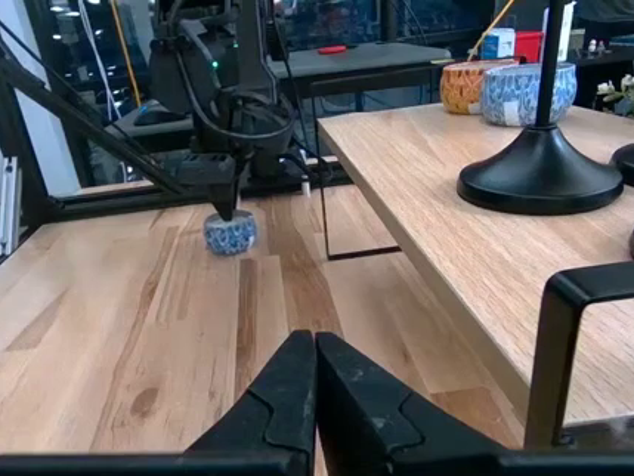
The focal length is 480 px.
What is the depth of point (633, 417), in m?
0.10
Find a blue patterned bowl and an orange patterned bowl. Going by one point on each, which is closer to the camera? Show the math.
Blue patterned bowl: at (228, 235), depth: about 54.2 cm
Orange patterned bowl: at (461, 82), depth: about 38.5 cm
Compare the depths: 38.5 < 54.2
Closer to the camera: orange patterned bowl
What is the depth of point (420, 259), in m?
0.19
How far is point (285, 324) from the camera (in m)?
0.42
